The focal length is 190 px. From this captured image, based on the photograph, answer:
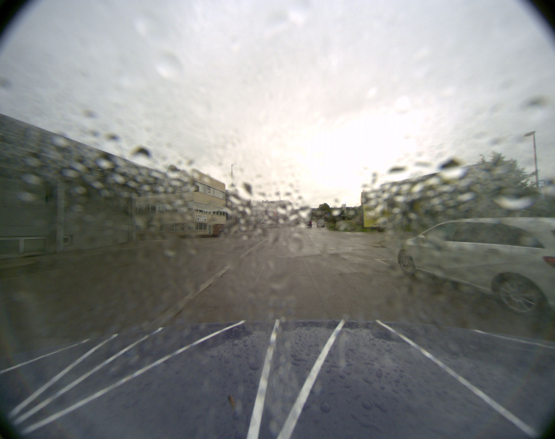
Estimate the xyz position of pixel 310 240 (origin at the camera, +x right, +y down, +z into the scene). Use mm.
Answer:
(3070, 1830, 18991)

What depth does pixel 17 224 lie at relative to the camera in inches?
392

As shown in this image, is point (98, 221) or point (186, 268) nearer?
point (186, 268)

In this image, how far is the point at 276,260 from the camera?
9.18 m

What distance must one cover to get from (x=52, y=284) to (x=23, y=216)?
28.4 feet

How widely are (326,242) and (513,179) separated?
1240cm

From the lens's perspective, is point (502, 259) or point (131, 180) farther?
point (131, 180)

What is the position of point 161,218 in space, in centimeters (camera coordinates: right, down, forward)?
(-1863, -42, 3100)

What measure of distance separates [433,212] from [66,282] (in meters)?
17.0

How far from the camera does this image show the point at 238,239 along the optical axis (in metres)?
18.5

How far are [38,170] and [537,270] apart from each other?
19179mm

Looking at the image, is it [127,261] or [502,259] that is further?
[127,261]

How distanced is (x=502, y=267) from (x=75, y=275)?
11.0 meters

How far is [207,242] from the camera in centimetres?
1580

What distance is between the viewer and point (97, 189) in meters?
13.8

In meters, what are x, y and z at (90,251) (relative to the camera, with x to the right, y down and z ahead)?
(-12.47, 1.98, 12.89)

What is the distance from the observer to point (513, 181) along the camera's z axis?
12413 mm

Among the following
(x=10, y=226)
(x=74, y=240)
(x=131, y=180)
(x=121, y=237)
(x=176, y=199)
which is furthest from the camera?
(x=176, y=199)

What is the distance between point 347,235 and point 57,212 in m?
25.0

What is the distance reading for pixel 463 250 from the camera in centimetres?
410

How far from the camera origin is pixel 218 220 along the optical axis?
35396mm

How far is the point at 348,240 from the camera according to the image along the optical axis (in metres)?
18.1

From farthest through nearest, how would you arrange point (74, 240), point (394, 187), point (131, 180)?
1. point (394, 187)
2. point (131, 180)
3. point (74, 240)
